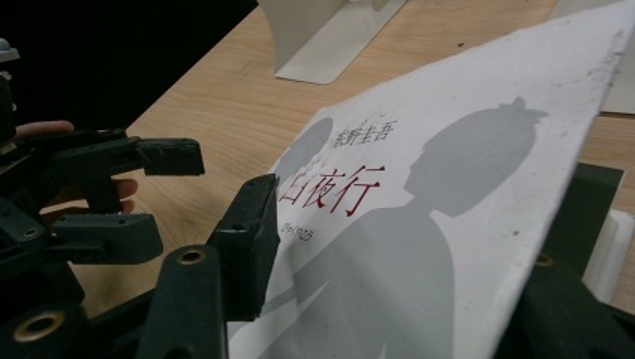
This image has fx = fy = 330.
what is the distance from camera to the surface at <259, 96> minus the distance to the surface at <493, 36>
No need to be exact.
111 mm
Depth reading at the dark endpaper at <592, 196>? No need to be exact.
129 mm
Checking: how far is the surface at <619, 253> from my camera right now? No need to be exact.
120 mm
